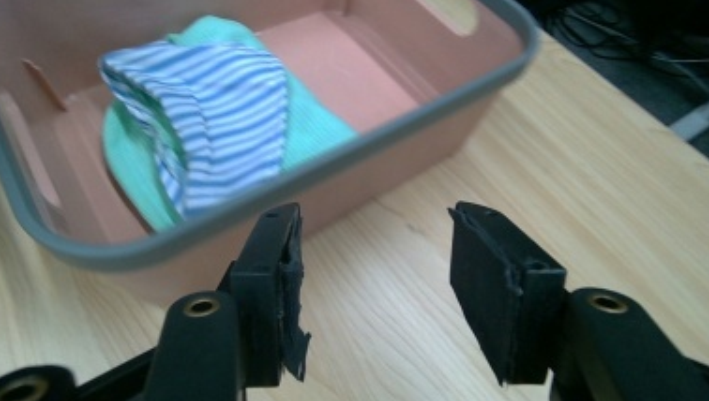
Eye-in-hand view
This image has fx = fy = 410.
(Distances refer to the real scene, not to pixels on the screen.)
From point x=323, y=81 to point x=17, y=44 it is 0.19 metres.
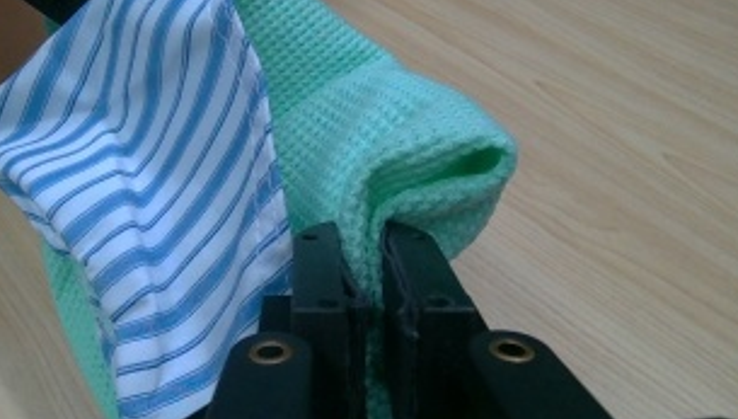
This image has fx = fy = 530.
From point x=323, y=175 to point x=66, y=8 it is 0.11 metres.
